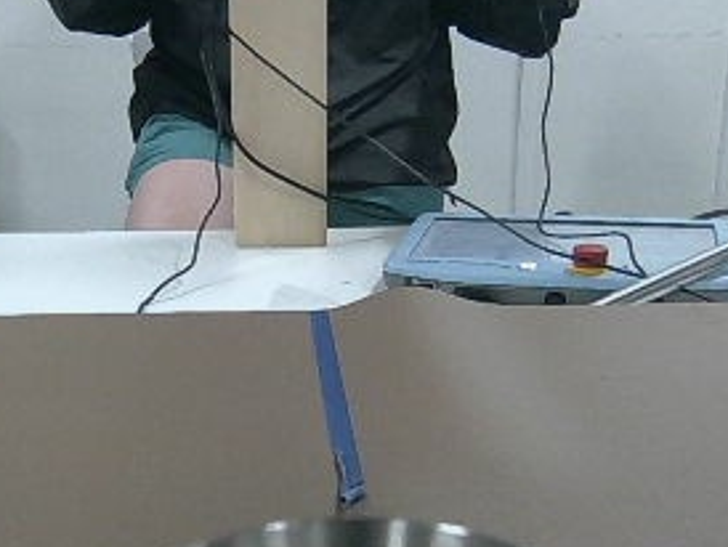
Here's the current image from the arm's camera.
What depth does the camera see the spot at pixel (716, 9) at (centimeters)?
About 257.4 cm
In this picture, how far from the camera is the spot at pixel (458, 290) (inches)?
About 41.2 in
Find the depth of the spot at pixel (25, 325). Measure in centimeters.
About 62.6 cm
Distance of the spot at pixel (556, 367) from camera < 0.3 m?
Nope
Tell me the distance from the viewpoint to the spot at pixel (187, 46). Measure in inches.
About 63.9 in
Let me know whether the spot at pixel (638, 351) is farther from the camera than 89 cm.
Nope
